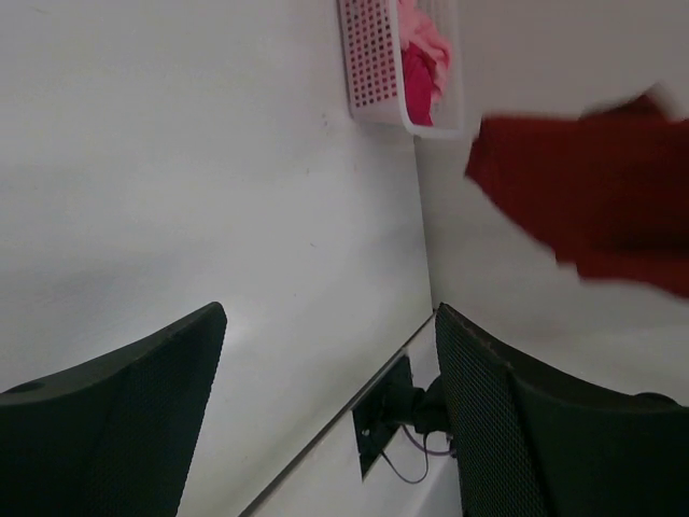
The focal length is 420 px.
Tell me the distance from the viewpoint to the light pink t-shirt at pixel x=426, y=31.
(A) 25.9 inches (B) 58.6 inches (C) 38.9 inches (D) 17.2 inches

A

Distance from camera: which is greater, the basket at pixel x=370, y=58 or the spot at x=410, y=277?
(A) the basket at pixel x=370, y=58 (B) the spot at x=410, y=277

B

In this image, which is closer: the spot at x=179, y=195 or the crimson t-shirt at pixel x=419, y=85?
(A) the crimson t-shirt at pixel x=419, y=85 (B) the spot at x=179, y=195

B

The crimson t-shirt at pixel x=419, y=85 and the spot at x=410, y=277: distance?
(A) 62.2 inches (B) 14.1 inches (C) 29.6 inches (D) 6.7 inches

B

Range to the spot at x=160, y=408?
(A) 3.9 inches (B) 6.3 inches

A

